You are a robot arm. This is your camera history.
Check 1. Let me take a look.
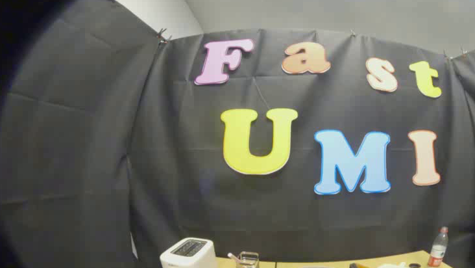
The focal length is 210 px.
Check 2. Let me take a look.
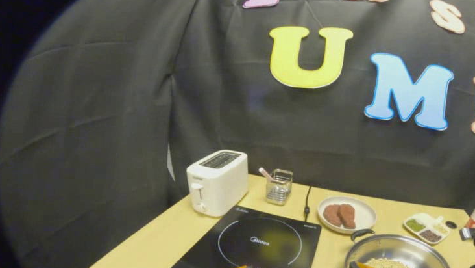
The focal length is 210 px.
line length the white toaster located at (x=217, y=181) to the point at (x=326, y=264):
39.9 cm
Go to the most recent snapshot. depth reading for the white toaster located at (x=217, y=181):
59.6 cm
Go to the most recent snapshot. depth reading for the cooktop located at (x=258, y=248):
41.8 cm
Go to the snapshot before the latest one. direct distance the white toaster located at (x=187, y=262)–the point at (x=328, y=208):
64.0 cm
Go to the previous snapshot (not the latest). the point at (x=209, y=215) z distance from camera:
90.4 cm
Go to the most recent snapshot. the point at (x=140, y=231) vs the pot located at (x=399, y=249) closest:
The pot located at (x=399, y=249)
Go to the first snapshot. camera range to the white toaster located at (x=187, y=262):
50.2 cm
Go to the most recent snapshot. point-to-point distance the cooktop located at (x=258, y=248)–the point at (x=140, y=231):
38.8 cm
